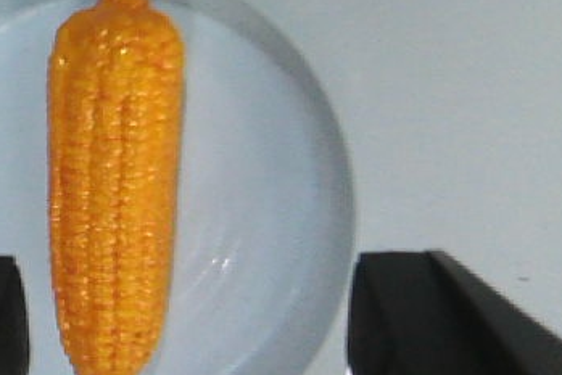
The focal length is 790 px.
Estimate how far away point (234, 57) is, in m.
0.287
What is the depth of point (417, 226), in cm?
28.0
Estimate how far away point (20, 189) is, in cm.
30.5
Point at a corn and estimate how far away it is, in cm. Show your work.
Location: (118, 53)
Endpoints: (50, 193), (174, 193)
Apparent span = 174 - 50 = 124 px
Real span ~ 4.1 cm
Distance = focal length * real span / apparent span = 790 * 4.1 / 124 = 26.1 cm
